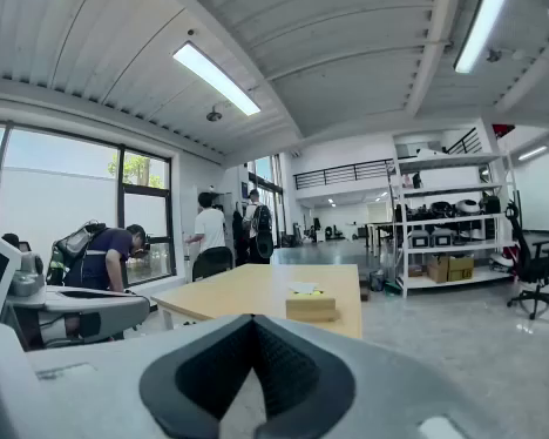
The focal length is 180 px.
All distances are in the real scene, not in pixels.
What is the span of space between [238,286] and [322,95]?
249.1cm

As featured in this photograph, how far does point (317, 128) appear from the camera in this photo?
9.368ft

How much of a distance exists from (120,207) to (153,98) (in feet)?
4.871

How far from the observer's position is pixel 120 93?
4.388 feet

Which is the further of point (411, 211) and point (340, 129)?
point (340, 129)

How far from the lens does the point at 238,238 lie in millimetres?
3747

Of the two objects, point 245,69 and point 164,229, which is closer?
point 245,69

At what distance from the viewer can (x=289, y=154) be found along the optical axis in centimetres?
508.4

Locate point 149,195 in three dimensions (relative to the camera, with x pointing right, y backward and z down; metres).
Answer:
(-1.912, -2.338, -0.391)

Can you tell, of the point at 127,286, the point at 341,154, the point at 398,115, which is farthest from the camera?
the point at 341,154

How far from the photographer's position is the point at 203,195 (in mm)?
2201

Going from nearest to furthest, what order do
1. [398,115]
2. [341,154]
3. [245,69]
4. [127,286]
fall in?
[245,69], [127,286], [398,115], [341,154]

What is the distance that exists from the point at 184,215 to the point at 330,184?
3718 millimetres

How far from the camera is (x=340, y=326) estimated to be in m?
0.472

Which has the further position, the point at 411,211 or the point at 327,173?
the point at 327,173

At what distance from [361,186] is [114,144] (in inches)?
203.59

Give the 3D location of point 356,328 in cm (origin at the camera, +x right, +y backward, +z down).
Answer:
(24.6, -45.3, 31.3)

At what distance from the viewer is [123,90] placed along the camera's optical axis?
132.7 cm

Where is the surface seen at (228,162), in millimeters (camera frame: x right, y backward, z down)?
(-970, -3607, -1223)

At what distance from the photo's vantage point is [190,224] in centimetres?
250.7

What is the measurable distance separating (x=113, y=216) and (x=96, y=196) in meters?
0.346

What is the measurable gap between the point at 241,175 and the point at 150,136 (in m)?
2.484

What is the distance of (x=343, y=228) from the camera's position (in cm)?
497.9
